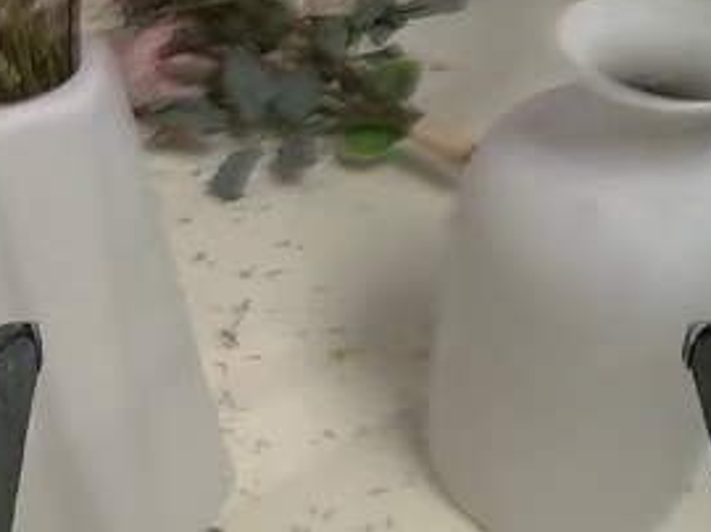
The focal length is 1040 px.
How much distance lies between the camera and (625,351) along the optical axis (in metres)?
0.23

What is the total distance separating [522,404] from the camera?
24.8cm

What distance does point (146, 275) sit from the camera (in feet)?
0.70

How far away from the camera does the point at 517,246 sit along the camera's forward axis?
0.23 meters

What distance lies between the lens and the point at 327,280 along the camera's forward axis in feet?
1.18

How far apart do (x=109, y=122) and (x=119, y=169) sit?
0.01m

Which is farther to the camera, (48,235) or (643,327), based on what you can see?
(643,327)

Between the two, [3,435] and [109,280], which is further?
[109,280]

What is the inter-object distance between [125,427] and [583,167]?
0.11 meters

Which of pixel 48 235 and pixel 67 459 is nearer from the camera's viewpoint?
pixel 48 235

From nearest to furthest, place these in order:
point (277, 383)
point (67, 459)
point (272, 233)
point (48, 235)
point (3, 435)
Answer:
1. point (3, 435)
2. point (48, 235)
3. point (67, 459)
4. point (277, 383)
5. point (272, 233)

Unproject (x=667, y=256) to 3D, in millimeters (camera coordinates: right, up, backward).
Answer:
(64, 2, -218)

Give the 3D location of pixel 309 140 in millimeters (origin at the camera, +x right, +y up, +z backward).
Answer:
(-18, 49, -408)

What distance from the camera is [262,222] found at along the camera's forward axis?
382 millimetres

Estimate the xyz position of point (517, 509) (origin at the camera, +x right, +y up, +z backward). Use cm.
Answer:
(4.2, -6.4, -27.4)

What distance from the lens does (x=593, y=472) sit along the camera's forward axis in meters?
0.26

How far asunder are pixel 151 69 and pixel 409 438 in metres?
0.18

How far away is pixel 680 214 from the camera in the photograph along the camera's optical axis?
8.55 inches

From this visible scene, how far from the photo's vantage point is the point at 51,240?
19.4 cm

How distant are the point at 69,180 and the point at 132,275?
0.03 metres

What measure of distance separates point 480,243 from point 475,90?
0.753 ft

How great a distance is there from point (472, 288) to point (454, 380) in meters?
0.03

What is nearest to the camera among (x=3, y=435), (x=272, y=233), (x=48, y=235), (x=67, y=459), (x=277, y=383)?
(x=3, y=435)
